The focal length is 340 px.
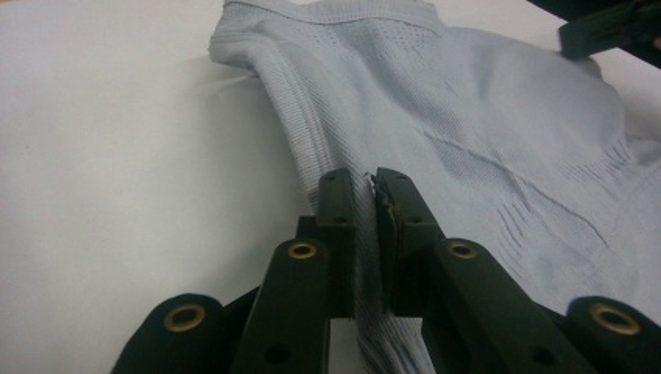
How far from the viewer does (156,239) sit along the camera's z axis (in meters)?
0.165

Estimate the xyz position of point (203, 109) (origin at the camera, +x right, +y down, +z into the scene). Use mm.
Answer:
(-83, -51, 222)

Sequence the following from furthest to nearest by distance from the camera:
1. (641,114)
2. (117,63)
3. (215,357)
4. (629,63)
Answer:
(629,63) → (641,114) → (117,63) → (215,357)

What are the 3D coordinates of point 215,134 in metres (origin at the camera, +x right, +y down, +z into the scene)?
(-0.071, -0.033, 0.211)

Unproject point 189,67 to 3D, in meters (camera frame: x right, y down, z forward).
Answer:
(-0.102, -0.087, 0.245)

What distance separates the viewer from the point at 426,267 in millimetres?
74

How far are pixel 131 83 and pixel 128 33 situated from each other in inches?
2.46

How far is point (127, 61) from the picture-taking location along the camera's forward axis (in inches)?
9.43

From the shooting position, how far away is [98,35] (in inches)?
9.93

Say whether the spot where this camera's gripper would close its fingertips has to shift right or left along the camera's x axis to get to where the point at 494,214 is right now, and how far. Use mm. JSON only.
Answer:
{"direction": "right", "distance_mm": 83}

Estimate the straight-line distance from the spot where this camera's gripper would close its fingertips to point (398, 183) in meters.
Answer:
0.016

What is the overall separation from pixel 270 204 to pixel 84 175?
100 mm

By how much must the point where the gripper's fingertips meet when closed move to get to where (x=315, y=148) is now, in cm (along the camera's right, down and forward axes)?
(-1.6, -2.1, 1.7)

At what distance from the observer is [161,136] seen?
8.01 inches

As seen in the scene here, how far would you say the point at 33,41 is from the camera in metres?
0.238

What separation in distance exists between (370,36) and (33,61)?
22.5cm

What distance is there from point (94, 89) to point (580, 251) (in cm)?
31.2

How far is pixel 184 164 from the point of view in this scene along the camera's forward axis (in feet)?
0.637

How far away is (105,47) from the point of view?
245 millimetres

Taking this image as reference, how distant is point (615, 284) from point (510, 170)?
0.080 metres

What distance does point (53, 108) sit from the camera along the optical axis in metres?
0.204

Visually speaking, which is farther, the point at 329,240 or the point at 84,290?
the point at 84,290

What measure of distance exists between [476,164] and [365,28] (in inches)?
3.94

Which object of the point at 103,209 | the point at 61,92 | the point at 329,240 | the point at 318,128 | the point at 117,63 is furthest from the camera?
the point at 117,63

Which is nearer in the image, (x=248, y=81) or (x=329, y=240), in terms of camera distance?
(x=329, y=240)

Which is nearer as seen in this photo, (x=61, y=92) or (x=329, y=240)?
(x=329, y=240)

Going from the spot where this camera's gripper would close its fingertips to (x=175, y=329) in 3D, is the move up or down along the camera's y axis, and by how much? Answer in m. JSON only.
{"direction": "down", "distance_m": 0.017}
